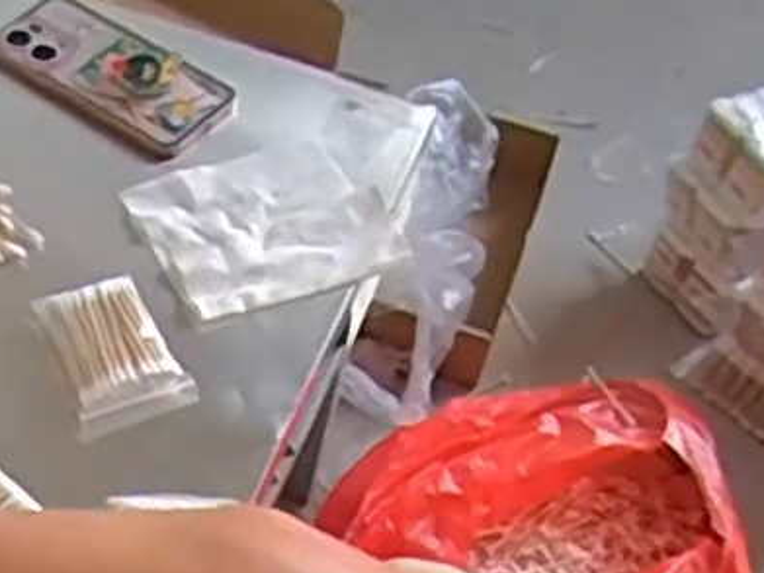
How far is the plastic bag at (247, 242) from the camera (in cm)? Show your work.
Edge pixels: (153, 255), (380, 195)
True size ≈ 14.5 cm
Size in pixels = √((380 − 153)² + (255 − 195)²) = 235 px
Focal length ≈ 1290 px
Distance from the camera = focal length × true size ÷ size in pixels = 1290 × 14.5 ÷ 235 = 79.6 cm
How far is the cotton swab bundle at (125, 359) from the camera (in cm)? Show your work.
Edge pixels: (89, 284), (140, 422)
True size ≈ 8.3 cm
Size in pixels = √((140 − 89)² + (422 − 284)²) = 147 px
Distance from the camera = focal length × true size ÷ size in pixels = 1290 × 8.3 ÷ 147 = 72.8 cm
